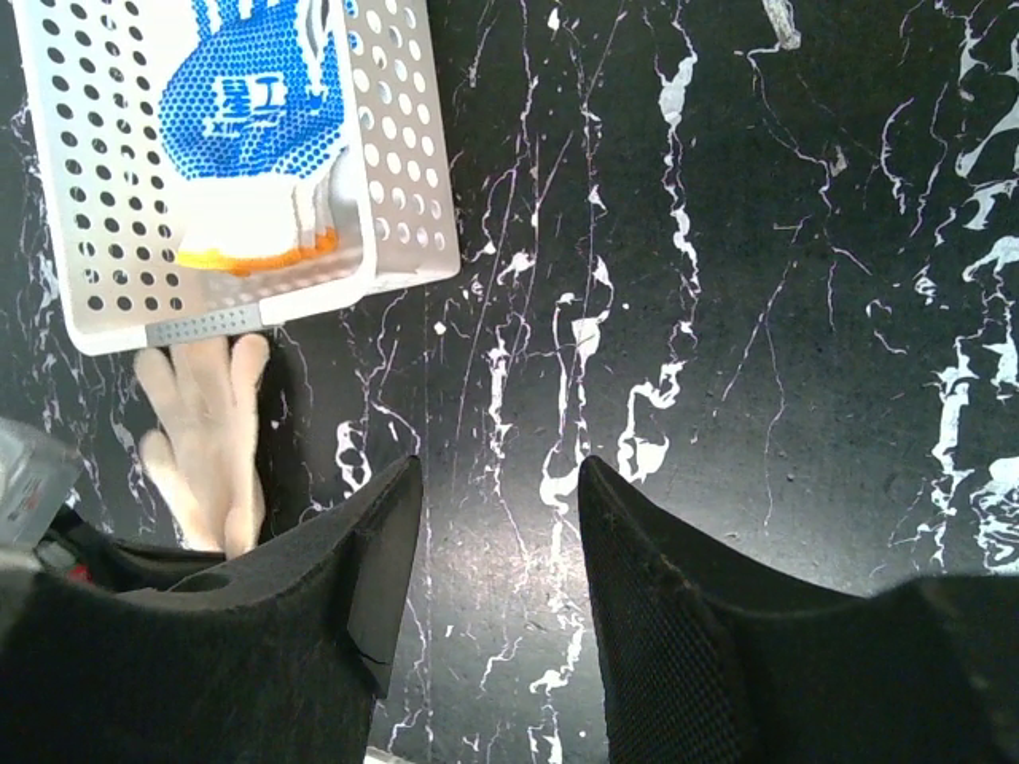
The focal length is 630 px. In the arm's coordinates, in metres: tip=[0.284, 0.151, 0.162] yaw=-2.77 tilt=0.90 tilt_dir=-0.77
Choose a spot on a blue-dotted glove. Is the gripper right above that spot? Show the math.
Blue-dotted glove: pixel (252, 104)
Where the gripper would land: (659, 412)
Gap right in the image ≈ -0.210 m
Gap up in the image ≈ 0.157 m
Image right, in the arm's axes = (cos(yaw), sin(yaw)) = (cos(-2.77), sin(-2.77)) = (-0.932, -0.363)
Image up, in the arm's axes = (-sin(yaw), cos(yaw)) = (0.363, -0.932)
Move = gap right × image right + gap up × image up = -0.210 × (-0.932, -0.363) + 0.157 × (0.363, -0.932) = (0.253, -0.070) m
Goal = tip + move = (0.284, 0.151) + (0.253, -0.070) = (0.537, 0.081) m
Distance to move = √(0.253² + (-0.070)²) = 0.263 m
Lined up (within 0.02 m)? 0.263 ≥ 0.02, so no
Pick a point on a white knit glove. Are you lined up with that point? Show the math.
White knit glove: pixel (199, 460)
Where the gripper would land: (659, 412)
Gap right in the image ≈ -0.294 m
Gap up in the image ≈ -0.046 m
Image right, in the arm's axes = (cos(yaw), sin(yaw)) = (cos(-2.77), sin(-2.77)) = (-0.932, -0.363)
Image up, in the arm's axes = (-sin(yaw), cos(yaw)) = (0.363, -0.932)
Move = gap right × image right + gap up × image up = -0.294 × (-0.932, -0.363) + (-0.046) × (0.363, -0.932) = (0.257, 0.150) m
Goal = tip + move = (0.284, 0.151) + (0.257, 0.150) = (0.541, 0.301) m
Distance to move = √(0.257² + 0.150²) = 0.298 m
Lined up (within 0.02 m)? 0.298 ≥ 0.02, so no
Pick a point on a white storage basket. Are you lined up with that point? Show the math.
White storage basket: pixel (101, 56)
Where the gripper would land: (659, 412)
Gap right in the image ≈ -0.307 m
Gap up in the image ≈ 0.193 m
Image right, in the arm's axes = (cos(yaw), sin(yaw)) = (cos(-2.77), sin(-2.77)) = (-0.932, -0.363)
Image up, in the arm's axes = (-sin(yaw), cos(yaw)) = (0.363, -0.932)
Move = gap right × image right + gap up × image up = -0.307 × (-0.932, -0.363) + 0.193 × (0.363, -0.932) = (0.356, -0.068) m
Goal = tip + move = (0.284, 0.151) + (0.356, -0.068) = (0.640, 0.083) m
Distance to move = √(0.356² + (-0.068)²) = 0.362 m
Lined up (within 0.02 m)? 0.362 ≥ 0.02, so no
